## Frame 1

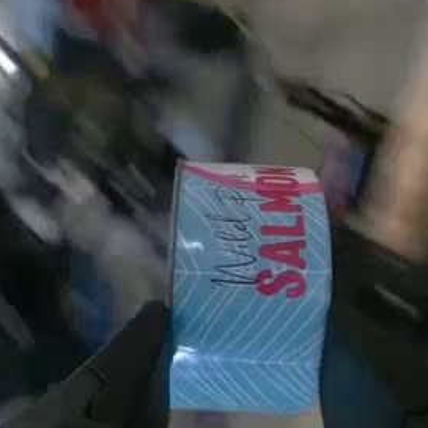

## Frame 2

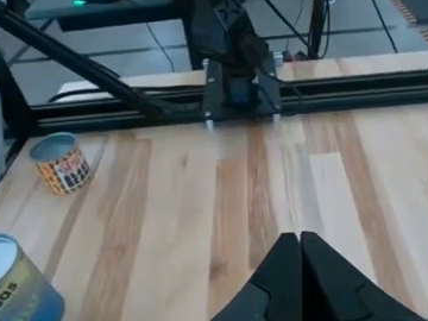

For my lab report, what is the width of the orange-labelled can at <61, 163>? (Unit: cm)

6 centimetres

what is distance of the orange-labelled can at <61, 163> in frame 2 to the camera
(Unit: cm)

51 centimetres

